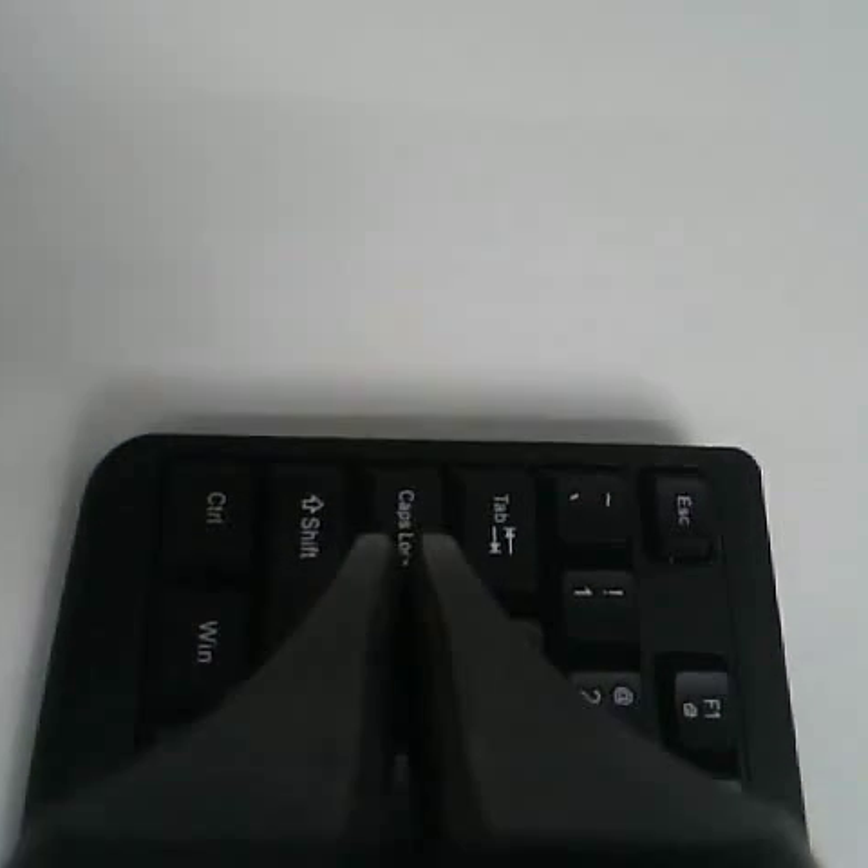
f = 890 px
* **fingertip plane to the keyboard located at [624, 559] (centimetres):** 5.5
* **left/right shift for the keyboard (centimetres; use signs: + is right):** 4.5
